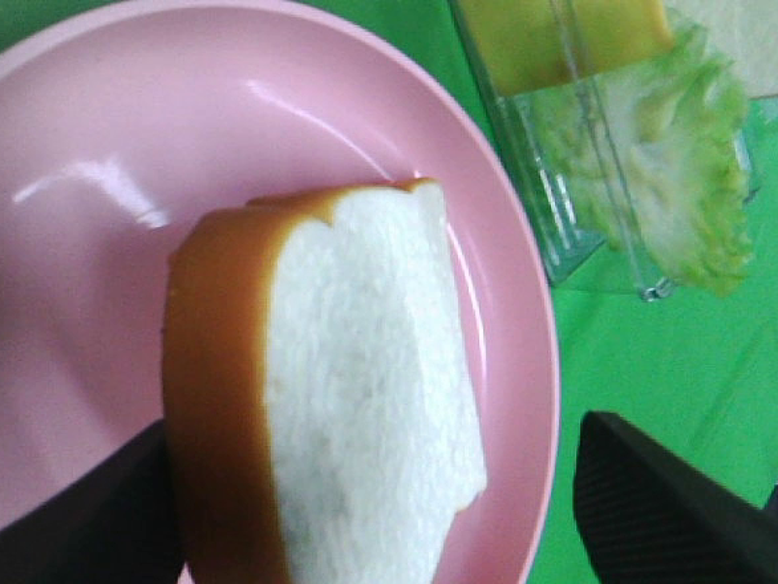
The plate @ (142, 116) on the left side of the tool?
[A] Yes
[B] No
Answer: A
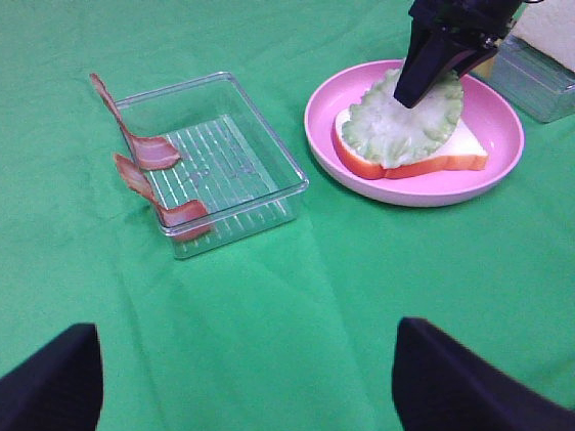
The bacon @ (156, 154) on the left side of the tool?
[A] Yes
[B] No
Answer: A
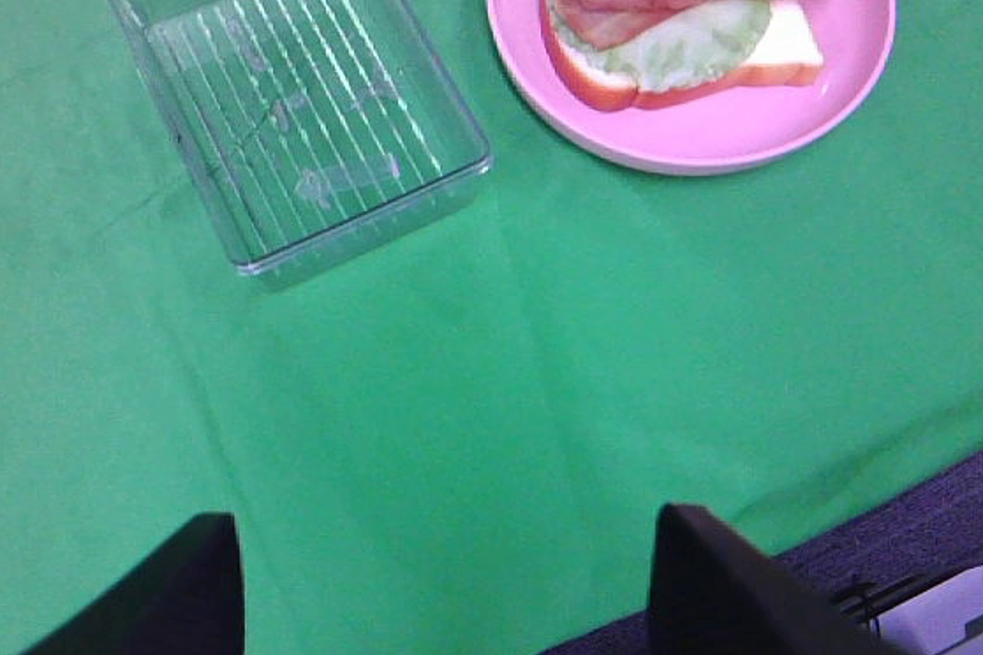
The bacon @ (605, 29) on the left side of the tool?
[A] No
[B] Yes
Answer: A
